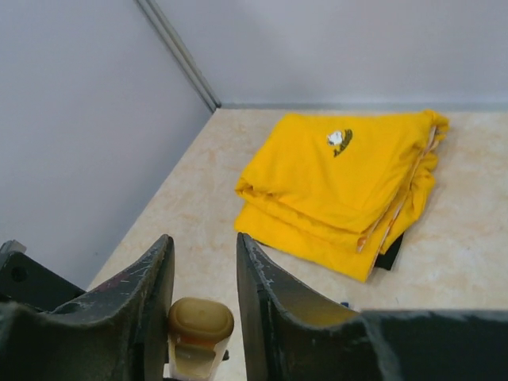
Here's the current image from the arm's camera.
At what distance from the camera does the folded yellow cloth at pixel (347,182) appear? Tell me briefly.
About 53.3cm.

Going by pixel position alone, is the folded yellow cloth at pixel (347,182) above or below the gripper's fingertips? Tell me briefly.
The folded yellow cloth at pixel (347,182) appears above the gripper's fingertips in the picture.

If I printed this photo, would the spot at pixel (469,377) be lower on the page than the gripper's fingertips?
Yes.

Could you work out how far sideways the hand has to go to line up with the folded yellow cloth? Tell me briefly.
It's 21.0cm to the right.

